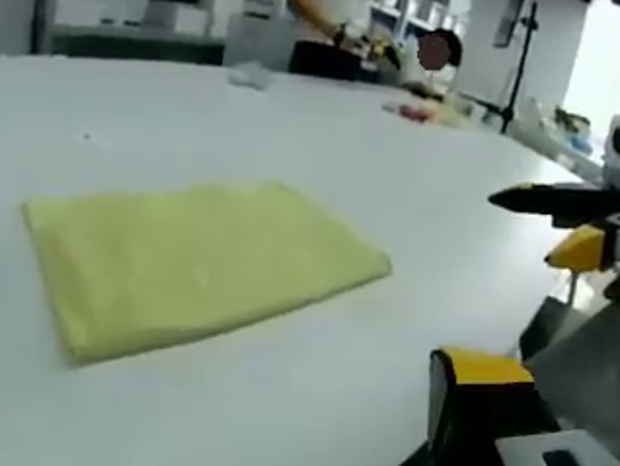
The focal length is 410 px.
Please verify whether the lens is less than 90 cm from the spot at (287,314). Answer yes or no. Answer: yes
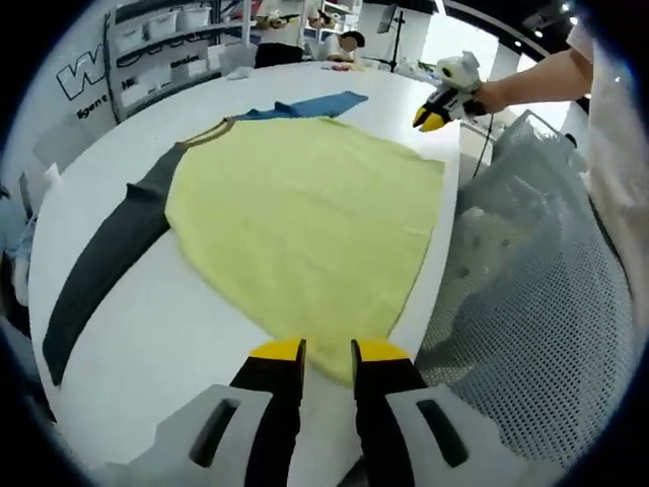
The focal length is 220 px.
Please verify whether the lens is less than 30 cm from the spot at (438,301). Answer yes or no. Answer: yes
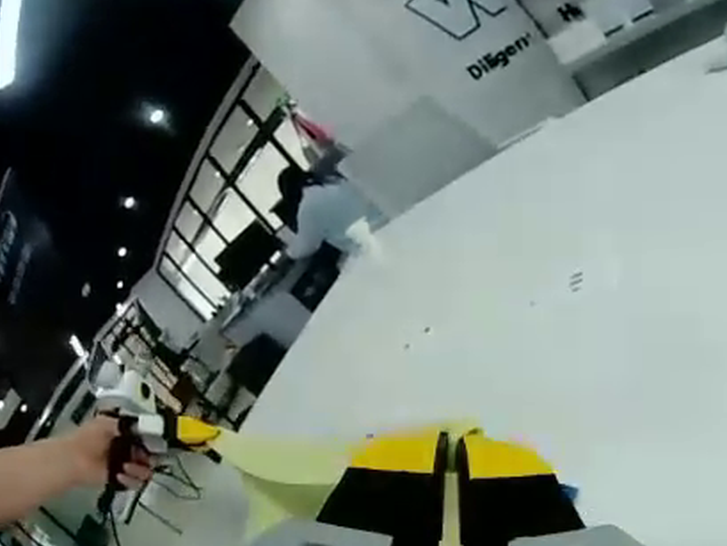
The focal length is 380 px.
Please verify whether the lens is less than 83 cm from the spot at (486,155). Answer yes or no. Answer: no
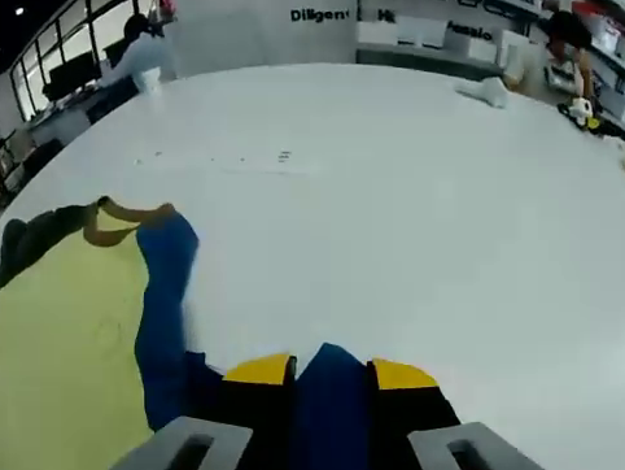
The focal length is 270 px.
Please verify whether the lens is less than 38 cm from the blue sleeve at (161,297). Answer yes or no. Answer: yes
